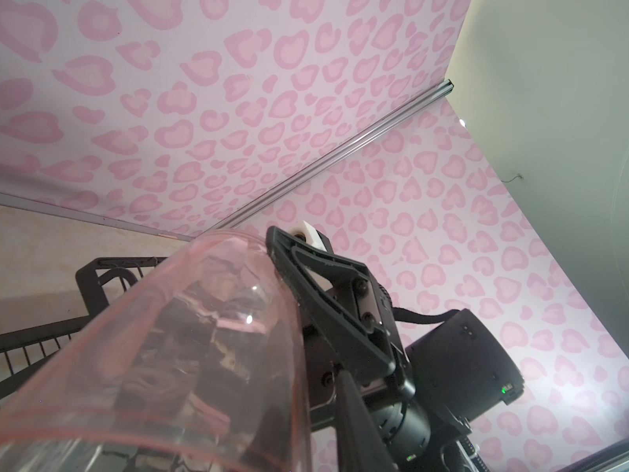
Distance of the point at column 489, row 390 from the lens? 0.173m
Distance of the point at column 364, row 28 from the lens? 0.531m
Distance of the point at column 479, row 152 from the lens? 0.826m
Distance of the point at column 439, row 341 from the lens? 0.197m
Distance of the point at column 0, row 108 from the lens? 0.334m
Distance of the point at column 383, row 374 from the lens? 0.130m
